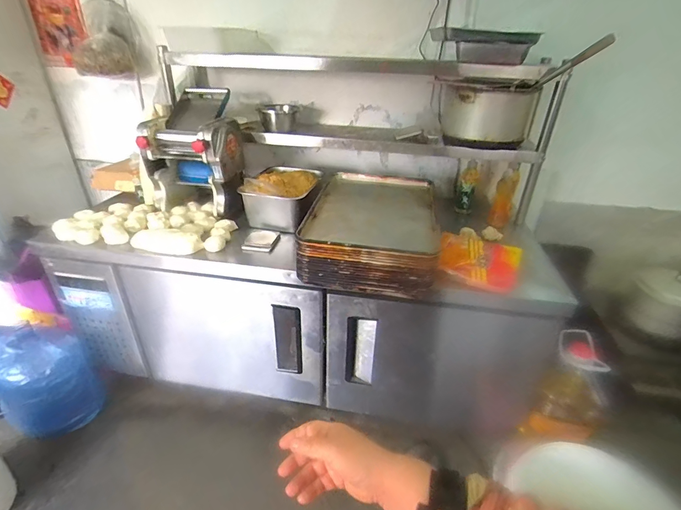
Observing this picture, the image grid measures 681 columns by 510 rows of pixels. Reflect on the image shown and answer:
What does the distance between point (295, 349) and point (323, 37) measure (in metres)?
1.29

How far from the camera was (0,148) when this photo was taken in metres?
1.65

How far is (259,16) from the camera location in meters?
1.57

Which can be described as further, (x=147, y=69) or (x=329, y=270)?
(x=147, y=69)

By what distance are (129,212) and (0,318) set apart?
146.4 centimetres

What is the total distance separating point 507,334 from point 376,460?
4.275 ft

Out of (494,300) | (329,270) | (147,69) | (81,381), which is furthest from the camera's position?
(147,69)

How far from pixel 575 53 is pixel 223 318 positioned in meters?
1.49

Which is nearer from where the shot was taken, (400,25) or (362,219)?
(362,219)

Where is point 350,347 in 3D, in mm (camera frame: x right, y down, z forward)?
(37, 332, 1319)

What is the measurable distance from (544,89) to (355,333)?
1.07 m

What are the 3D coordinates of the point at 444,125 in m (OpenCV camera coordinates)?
(0.406, -0.507, 1.438)

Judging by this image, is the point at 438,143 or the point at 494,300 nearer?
the point at 494,300

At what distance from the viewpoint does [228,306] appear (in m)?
1.34

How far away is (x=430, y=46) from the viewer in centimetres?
144.2

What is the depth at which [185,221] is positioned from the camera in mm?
1414

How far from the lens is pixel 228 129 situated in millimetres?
1365

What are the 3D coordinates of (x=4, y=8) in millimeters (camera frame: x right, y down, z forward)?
(-1502, -1103, 1640)

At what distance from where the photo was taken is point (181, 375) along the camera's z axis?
61.54 inches

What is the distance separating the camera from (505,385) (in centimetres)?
160.3

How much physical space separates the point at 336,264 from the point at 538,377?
1105 millimetres

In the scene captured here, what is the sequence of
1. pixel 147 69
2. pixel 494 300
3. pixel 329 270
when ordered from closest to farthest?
pixel 329 270, pixel 494 300, pixel 147 69

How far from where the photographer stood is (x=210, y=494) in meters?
1.34
